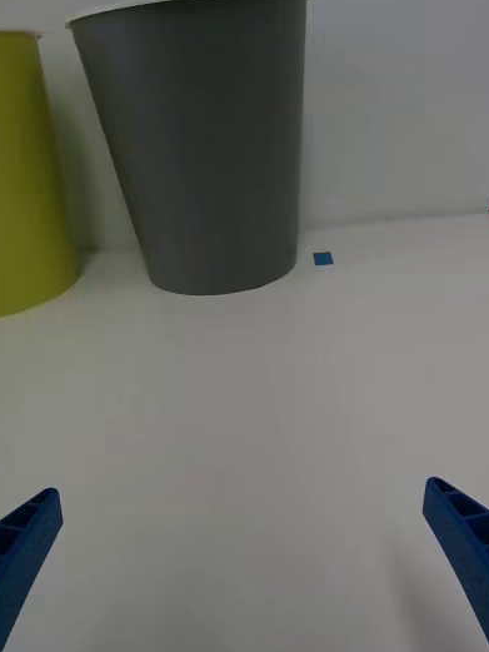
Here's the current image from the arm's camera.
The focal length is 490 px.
What distance is there between the gray bin seen at (x=201, y=143) and the light green bin seen at (x=1, y=174)? Report lengths in meters. A rough figure will do.
0.18 m.
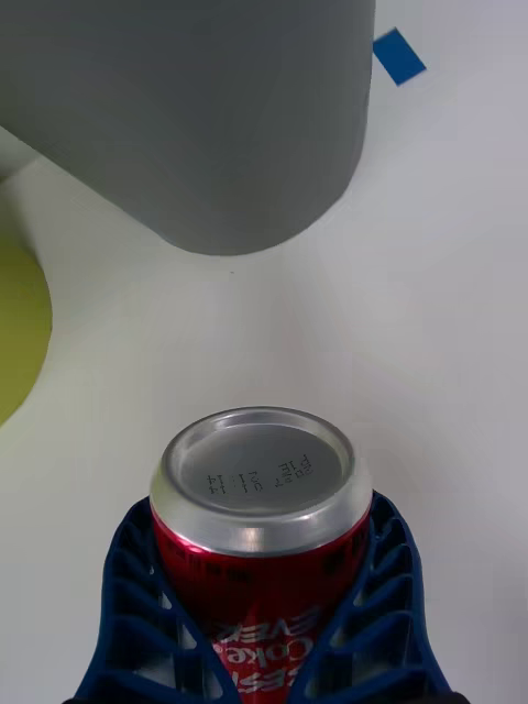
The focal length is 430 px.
What distance is there between point (x=429, y=549) and point (x=285, y=289)? Report lengths in meters. A rough figure will do.
0.15 m.
